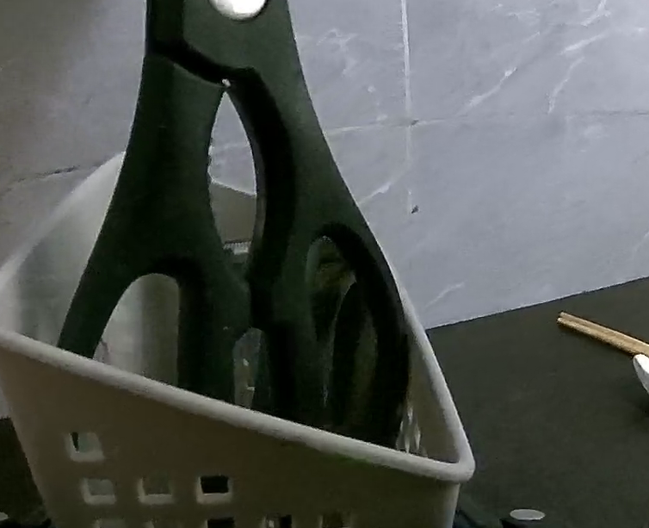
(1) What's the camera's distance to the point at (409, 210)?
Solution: 0.405 metres
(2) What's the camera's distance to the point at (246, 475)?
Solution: 0.096 metres
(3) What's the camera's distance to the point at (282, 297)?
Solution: 0.131 metres
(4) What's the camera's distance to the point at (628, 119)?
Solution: 0.447 metres
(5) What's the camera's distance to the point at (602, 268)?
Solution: 0.485 metres
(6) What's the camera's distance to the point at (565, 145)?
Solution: 0.433 metres
